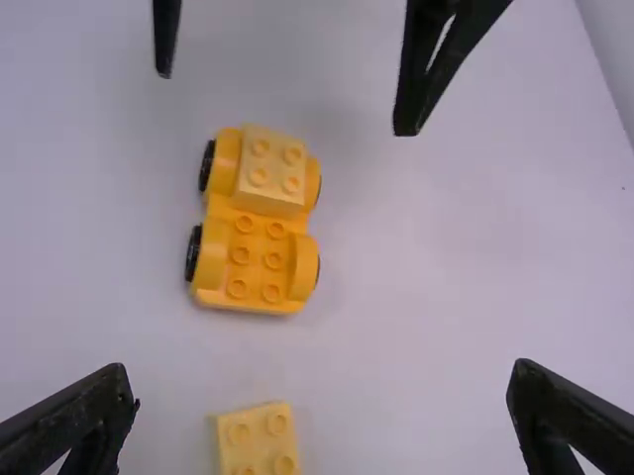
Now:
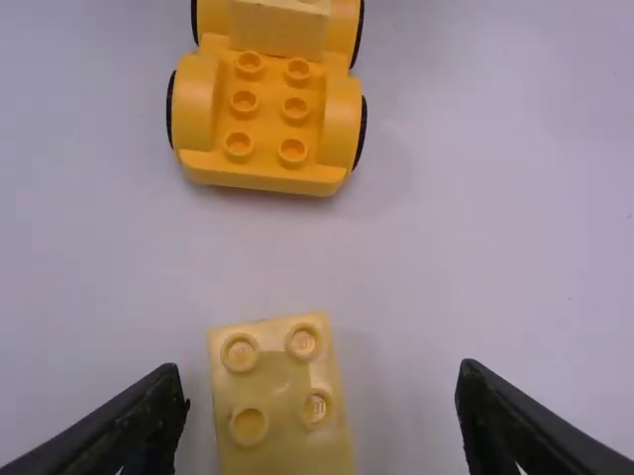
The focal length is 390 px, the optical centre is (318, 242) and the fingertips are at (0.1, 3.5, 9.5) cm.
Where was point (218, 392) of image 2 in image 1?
[226, 458]
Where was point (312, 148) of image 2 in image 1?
[284, 289]
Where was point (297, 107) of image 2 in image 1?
[276, 259]
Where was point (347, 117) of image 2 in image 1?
[308, 271]
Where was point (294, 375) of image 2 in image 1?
[272, 446]
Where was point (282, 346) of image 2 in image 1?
[264, 428]
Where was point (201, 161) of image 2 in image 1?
[212, 298]
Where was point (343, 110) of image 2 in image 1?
[306, 266]
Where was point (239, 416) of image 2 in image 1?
[240, 473]
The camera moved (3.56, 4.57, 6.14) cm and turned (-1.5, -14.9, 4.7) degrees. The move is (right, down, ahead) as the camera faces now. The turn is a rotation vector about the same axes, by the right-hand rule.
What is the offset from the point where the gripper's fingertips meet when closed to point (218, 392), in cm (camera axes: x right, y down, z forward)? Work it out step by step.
Same point in image 1: (226, 458)
Lens distortion: small
Corrected for the turn = (226, 458) rotated by (1.5, 14.9, -4.7) degrees = (346, 443)
Shift in x = 346 - 218 = 128 px
Pixels from centre = 346 - 318 = 28 px
Depth = (focal length × move right - pixels from centre × move ahead) / shift = (390 × 3.56 - 28 × 6.14) / 128 = (1388.4 - 171.92) / 128 = 1216.48 / 128 = 9.5 cm
Right of the camera = (x - centre x) × depth / focal length = (218 - 318) × 9.5 / 390 = -2.4 cm
Down from the camera = (y - centre y) × depth / focal length = (392 - 242) × 9.5 / 390 = 3.7 cm
Offset = (right, down, depth) - fingertips = (-2.4, 3.7, 9.5) - (0.1, 3.5, 9.5) = (-2.5, 0.2, 0.0) cm
If I closed now, would that point be between the fingertips? maybe
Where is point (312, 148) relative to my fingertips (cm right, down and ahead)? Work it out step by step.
Same point in image 1: (284, 289)
Lens distortion: small
Corrected for the turn = (284, 289) rotated by (1.5, 14.9, -4.7) degrees = (390, 278)
Shift in y = 278 - 148 = 130 px
Pixels from centre = 278 - 242 = 36 px
Depth = (focal length × move down - pixels from centre × move ahead) / shift = (390 × 4.57 - 36 × 6.14) / 130 = (1782.3 - 221.04) / 130 = 1561.26 / 130 = 12.0 cm
Right of the camera = (x - centre x) × depth / focal length = (312 - 318) × 12.0 / 390 = -0.2 cm
Down from the camera = (y - centre y) × depth / focal length = (148 - 242) × 12.0 / 390 = -2.9 cm
Offset = (right, down, depth) - fingertips = (-0.2, -2.9, 12.0) - (0.1, 3.5, 9.5) = (-0.3, -6.4, 2.5) cm
If I closed now, would that point be between the fingertips? no
